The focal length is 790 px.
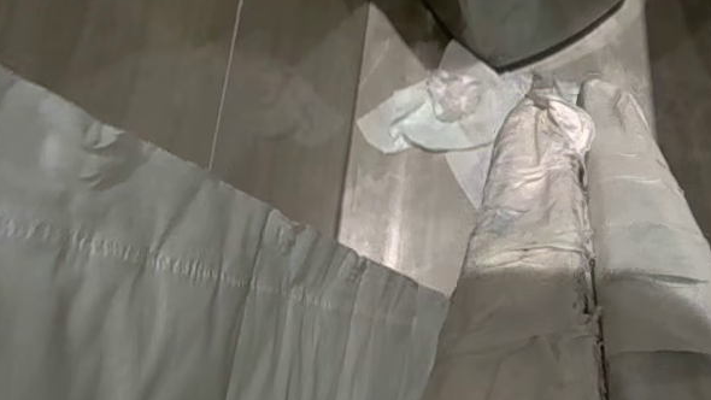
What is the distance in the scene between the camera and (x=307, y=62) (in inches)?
24.05

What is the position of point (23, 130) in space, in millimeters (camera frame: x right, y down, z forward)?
(-56, -12, 146)

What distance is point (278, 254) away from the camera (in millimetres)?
265

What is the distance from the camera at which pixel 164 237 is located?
194mm

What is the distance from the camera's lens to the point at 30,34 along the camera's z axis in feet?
1.01

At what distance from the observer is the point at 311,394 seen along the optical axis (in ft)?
1.02

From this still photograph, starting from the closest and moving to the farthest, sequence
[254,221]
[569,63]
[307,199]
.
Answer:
[254,221] → [307,199] → [569,63]

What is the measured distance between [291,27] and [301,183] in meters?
0.13

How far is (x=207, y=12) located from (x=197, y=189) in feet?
0.85

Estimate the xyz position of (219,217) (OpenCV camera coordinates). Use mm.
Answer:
(-35, 5, 219)

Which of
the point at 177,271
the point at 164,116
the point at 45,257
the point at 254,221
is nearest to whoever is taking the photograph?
the point at 45,257

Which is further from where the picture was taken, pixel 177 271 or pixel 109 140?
pixel 177 271

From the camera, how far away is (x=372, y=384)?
1.324 feet

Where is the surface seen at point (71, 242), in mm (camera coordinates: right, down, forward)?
(-53, 8, 162)

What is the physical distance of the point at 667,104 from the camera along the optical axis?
696mm

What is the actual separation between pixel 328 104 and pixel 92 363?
20.48 inches

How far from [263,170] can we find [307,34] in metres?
0.12

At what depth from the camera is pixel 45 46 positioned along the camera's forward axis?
31.5cm

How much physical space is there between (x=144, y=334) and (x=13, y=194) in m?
0.06

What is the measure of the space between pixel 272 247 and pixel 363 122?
49.7 centimetres

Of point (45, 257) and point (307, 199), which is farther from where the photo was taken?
point (307, 199)

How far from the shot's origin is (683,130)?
2.259ft

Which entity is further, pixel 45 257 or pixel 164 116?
pixel 164 116
